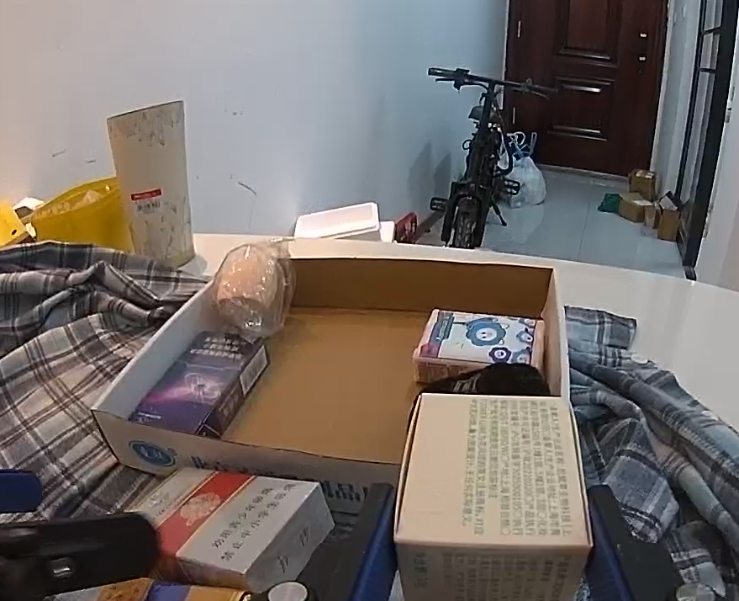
The surface at [694, 132] appears at a camera distance of 2.23 meters.
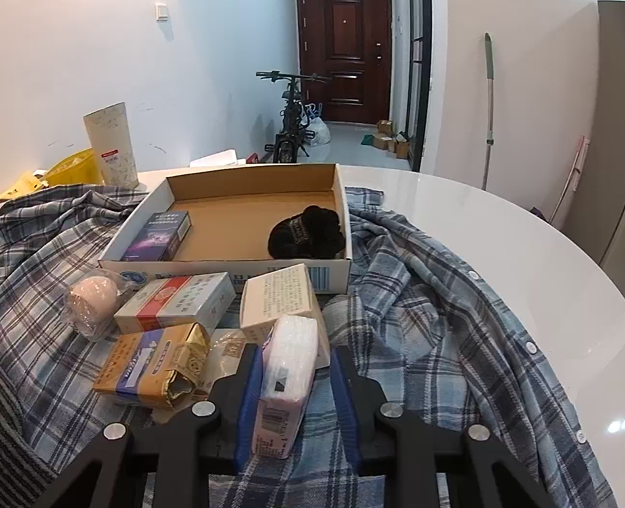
The surface at [370, 462] appears at a camera distance of 0.06 meters.
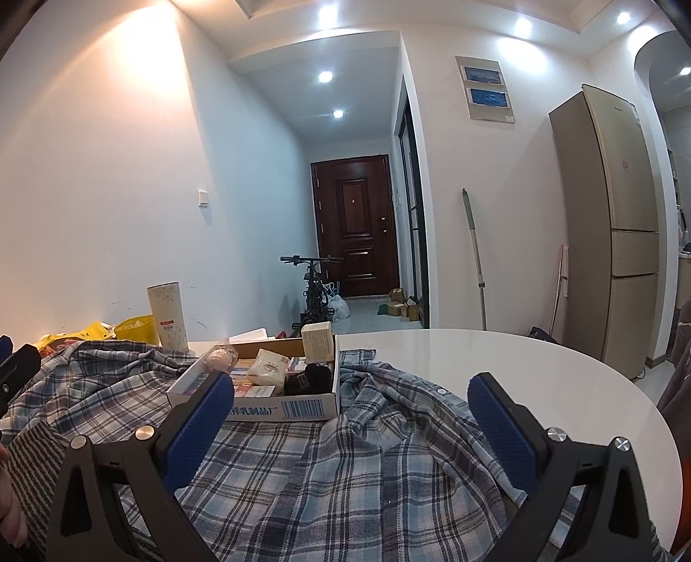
The surface at [454, 503] appears at a camera distance of 0.16 meters.
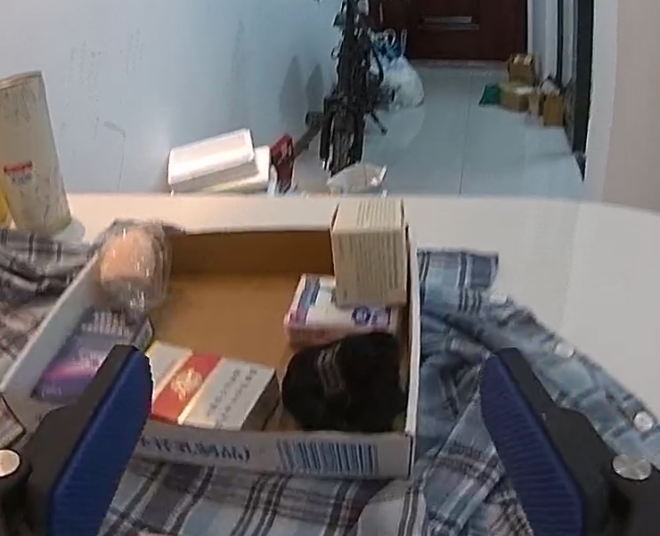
The surface at [191, 240] appears at a camera distance of 0.41 meters.
